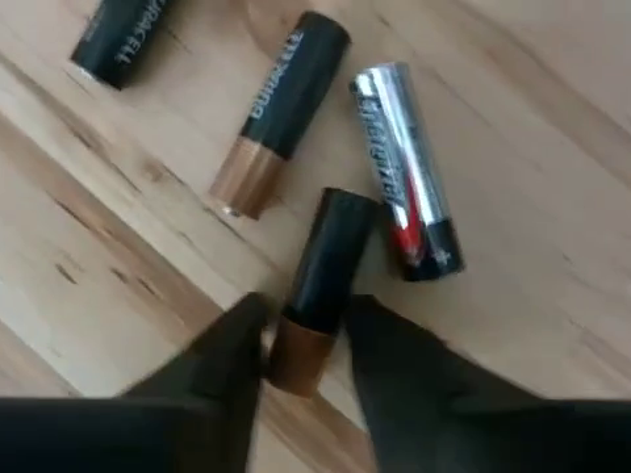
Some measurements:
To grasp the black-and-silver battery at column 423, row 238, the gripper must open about 1.1 centimeters.
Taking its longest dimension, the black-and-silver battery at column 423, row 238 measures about 4.1 centimeters.
